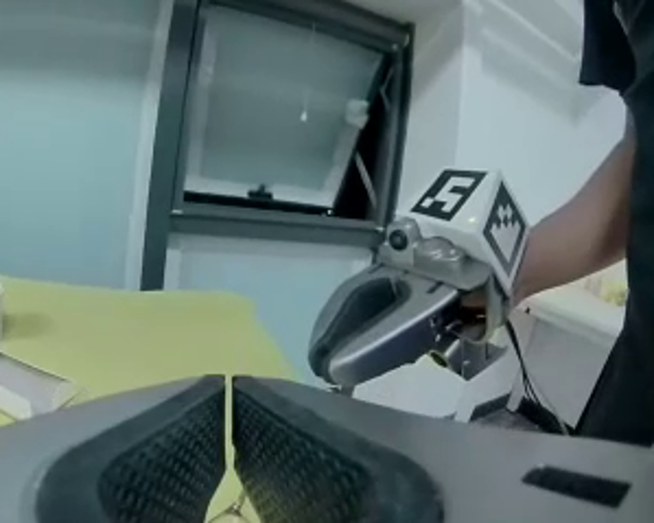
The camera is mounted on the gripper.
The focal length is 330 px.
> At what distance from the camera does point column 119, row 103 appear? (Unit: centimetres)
83.0
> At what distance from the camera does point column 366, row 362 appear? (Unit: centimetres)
21.8
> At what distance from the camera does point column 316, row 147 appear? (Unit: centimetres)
139.3
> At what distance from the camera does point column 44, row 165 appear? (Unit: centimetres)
75.9
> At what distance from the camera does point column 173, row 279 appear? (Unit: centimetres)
106.5
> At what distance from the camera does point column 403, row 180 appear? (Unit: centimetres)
131.6
